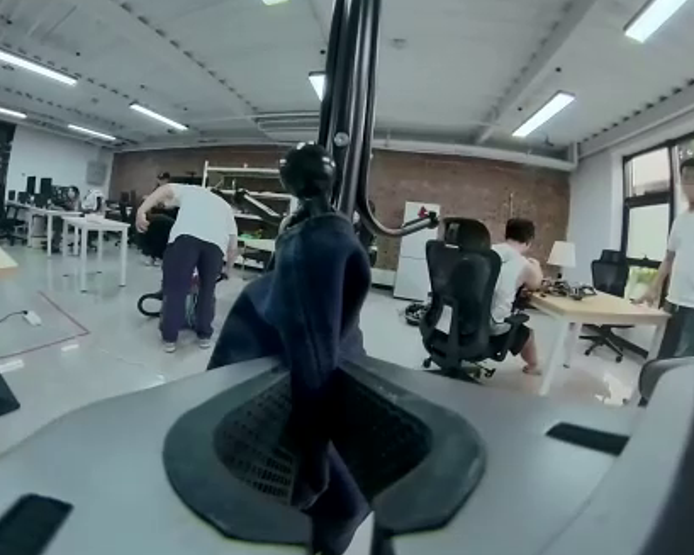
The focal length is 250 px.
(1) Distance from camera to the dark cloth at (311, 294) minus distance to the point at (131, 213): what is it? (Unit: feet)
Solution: -11.9 feet
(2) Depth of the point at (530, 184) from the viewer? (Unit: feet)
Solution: 12.3 feet
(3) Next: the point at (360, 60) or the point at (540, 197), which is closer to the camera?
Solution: the point at (360, 60)
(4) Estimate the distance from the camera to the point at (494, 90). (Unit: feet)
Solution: 8.1 feet
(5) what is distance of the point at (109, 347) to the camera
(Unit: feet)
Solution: 4.4 feet
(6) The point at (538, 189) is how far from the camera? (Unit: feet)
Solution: 12.2 feet
